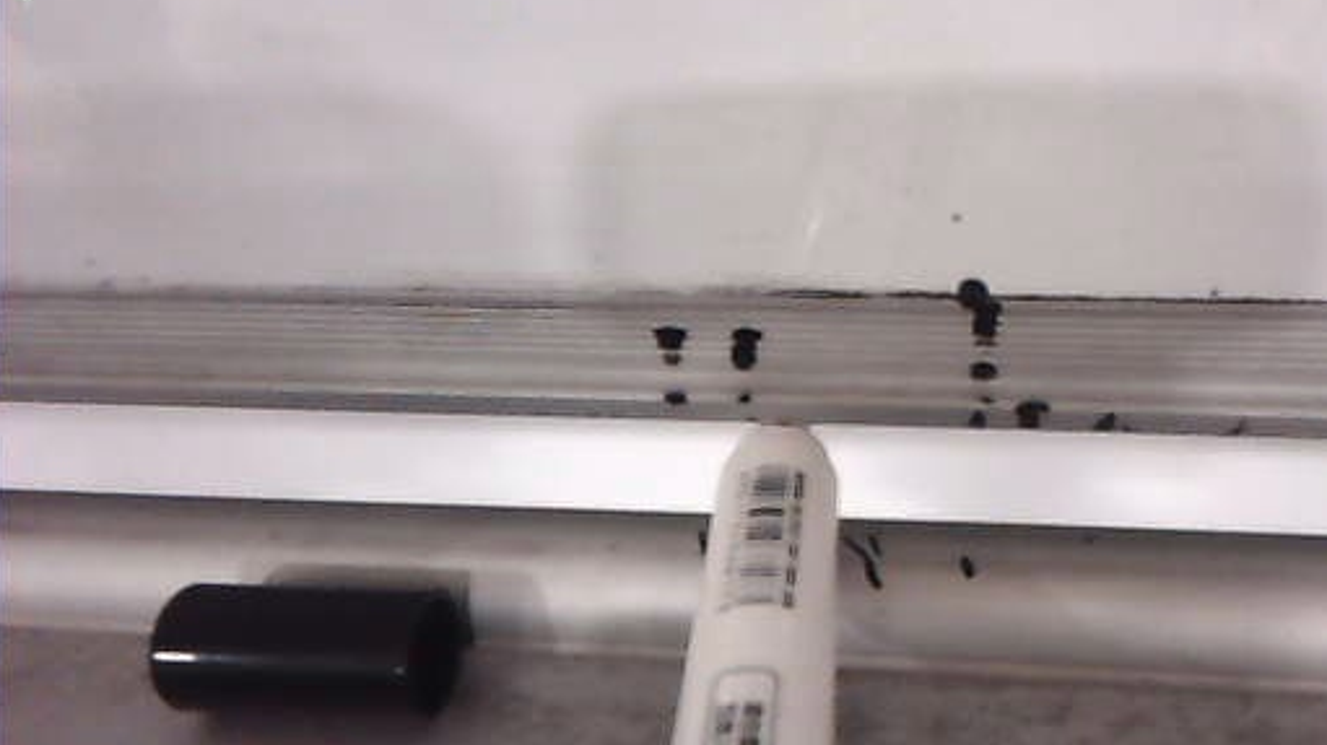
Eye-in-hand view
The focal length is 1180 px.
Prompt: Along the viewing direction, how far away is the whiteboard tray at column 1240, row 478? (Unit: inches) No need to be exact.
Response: ~6 in

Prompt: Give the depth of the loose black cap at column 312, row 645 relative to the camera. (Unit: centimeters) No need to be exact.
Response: ~14 cm

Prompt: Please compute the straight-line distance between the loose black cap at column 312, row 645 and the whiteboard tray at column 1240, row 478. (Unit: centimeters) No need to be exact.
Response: ~11 cm

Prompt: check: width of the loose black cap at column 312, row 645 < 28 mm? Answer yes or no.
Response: yes

